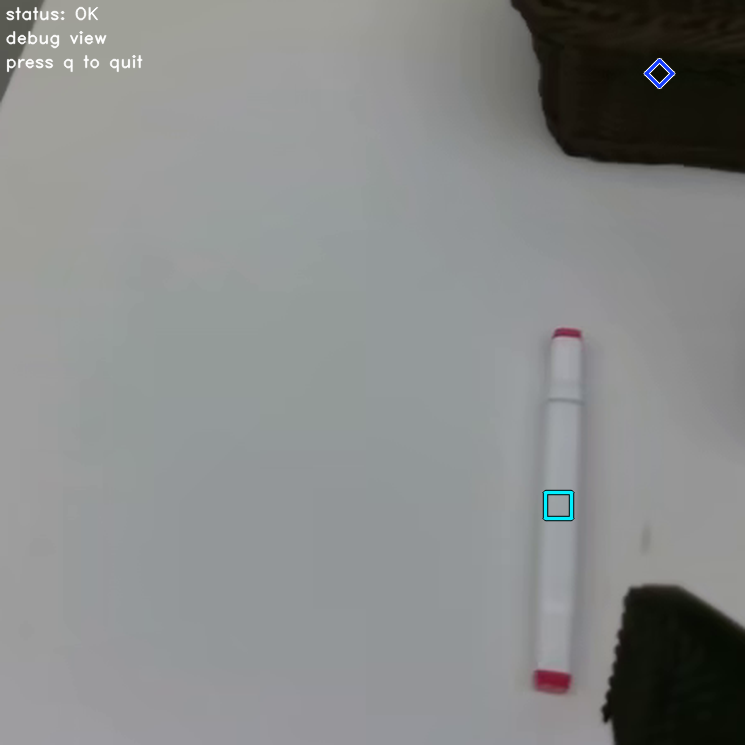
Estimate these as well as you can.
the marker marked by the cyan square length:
16.2 centimeters
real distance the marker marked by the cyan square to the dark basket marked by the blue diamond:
21.4 centimeters
